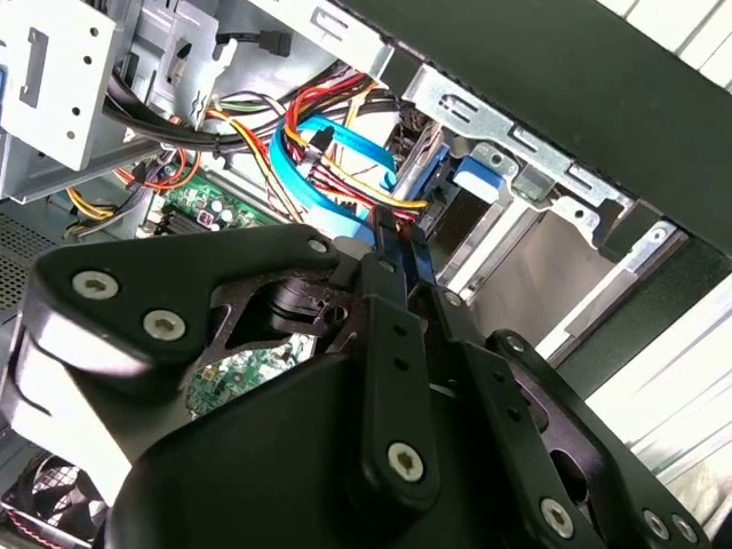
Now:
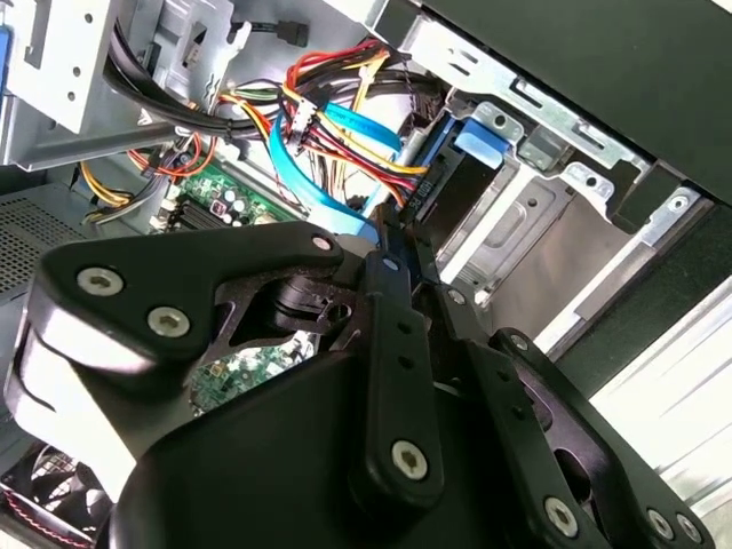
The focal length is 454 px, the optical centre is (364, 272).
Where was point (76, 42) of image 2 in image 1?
[74, 83]
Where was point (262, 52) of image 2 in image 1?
[244, 61]
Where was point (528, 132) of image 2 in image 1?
[522, 168]
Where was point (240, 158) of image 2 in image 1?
[225, 167]
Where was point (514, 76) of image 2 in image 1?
[511, 124]
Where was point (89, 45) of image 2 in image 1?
[89, 86]
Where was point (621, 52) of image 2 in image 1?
[609, 106]
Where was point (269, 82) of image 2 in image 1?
[253, 94]
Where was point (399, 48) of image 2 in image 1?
[403, 96]
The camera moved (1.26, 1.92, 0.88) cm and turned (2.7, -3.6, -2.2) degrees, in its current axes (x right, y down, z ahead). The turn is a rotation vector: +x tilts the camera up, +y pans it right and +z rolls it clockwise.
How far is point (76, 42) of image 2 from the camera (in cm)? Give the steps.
Match in image 1: (74, 83)
Lens distortion: small
With the camera's turn undone = (74, 83) rotated by (-2.7, 3.6, 2.2) degrees = (124, 104)
Shift in y = 104 - 42 = 62 px
Pixels from centre = 104 - 272 = -168 px
Depth = (focal length × move down - pixels from centre × move ahead) / shift = (454 × 1.92 - (-168) × 0.88) / 62 = (871.68 - (-147.84)) / 62 = 1019.52 / 62 = 16.4 cm
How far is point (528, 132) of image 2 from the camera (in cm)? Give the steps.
Match in image 1: (522, 168)
Lens distortion: small
With the camera's turn undone = (522, 168) rotated by (-2.7, 3.6, 2.2) degrees = (557, 195)
Shift in y = 195 - 132 = 63 px
Pixels from centre = 195 - 272 = -77 px
Depth = (focal length × move down - pixels from centre × move ahead) / shift = (454 × 1.92 - (-77) × 0.88) / 63 = (871.68 - (-67.76)) / 63 = 939.44 / 63 = 14.9 cm
